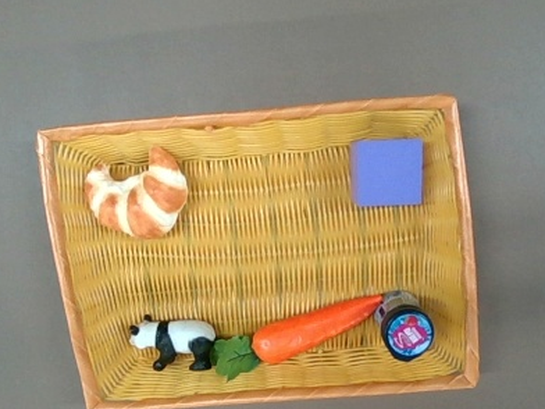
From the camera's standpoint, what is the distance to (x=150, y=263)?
581mm

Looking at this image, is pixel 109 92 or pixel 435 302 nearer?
pixel 435 302

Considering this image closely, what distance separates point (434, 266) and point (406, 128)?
141mm

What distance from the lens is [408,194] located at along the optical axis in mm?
495

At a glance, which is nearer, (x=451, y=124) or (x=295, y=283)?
(x=451, y=124)

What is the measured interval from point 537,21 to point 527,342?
0.336m

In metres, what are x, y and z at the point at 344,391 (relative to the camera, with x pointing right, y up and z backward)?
(0.070, -0.184, -0.511)

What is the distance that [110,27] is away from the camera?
22.74 inches

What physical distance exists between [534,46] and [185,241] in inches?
16.21

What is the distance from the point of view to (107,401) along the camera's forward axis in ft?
1.761

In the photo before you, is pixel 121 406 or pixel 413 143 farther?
pixel 121 406

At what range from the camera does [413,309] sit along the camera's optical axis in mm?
484

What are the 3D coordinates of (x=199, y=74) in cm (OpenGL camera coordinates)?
(-7.4, 13.1, -57.3)

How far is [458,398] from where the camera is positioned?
568 mm

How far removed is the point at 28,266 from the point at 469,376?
475 millimetres

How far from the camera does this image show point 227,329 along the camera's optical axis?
22.68 inches

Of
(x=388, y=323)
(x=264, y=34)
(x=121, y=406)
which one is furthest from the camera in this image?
(x=264, y=34)

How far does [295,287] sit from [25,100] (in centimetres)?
34.1

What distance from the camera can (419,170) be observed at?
0.494 meters

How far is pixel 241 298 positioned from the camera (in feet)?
1.885

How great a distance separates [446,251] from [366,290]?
9.5cm

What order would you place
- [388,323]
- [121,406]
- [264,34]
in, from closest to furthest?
[388,323] < [121,406] < [264,34]

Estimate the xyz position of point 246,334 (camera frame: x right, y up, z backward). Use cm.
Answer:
(-2.8, -14.1, -57.4)
